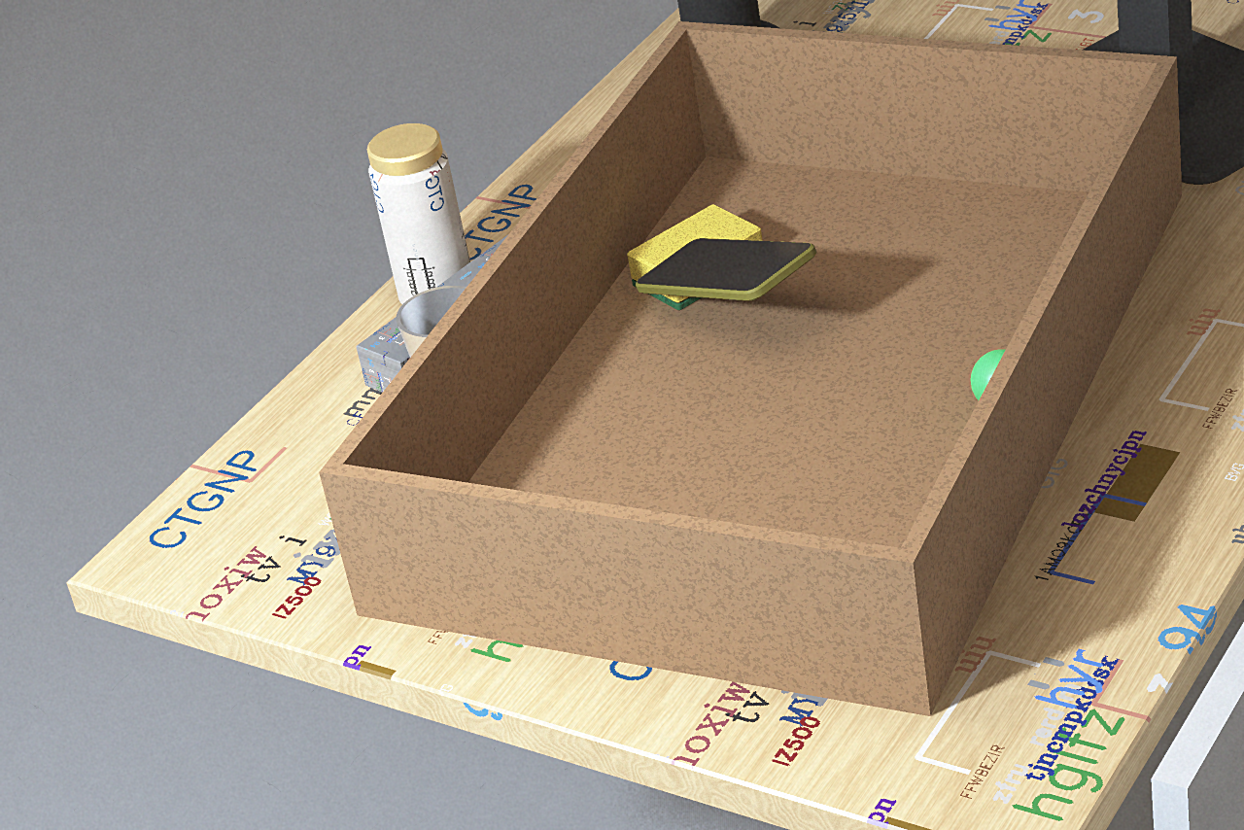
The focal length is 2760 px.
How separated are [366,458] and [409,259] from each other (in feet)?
1.07

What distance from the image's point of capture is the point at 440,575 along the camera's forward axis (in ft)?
5.82

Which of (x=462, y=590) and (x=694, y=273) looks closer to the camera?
(x=462, y=590)

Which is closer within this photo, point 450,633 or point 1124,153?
point 450,633

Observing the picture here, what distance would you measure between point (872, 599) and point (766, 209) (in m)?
0.60

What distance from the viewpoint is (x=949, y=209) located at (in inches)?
83.56

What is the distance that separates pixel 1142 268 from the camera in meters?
2.01

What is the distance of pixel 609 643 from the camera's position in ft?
5.73

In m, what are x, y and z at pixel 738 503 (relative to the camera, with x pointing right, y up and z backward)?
(0.078, -0.060, -1.862)

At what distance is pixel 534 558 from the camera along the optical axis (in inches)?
68.02

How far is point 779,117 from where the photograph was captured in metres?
2.19

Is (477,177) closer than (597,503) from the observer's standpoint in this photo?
No

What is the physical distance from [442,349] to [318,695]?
1.26 metres

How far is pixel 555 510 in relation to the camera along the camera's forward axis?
1.69 m

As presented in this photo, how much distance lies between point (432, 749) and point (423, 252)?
1.00m

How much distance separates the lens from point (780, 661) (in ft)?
5.55

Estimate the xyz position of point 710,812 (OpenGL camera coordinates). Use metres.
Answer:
(0.091, -0.405, -2.815)
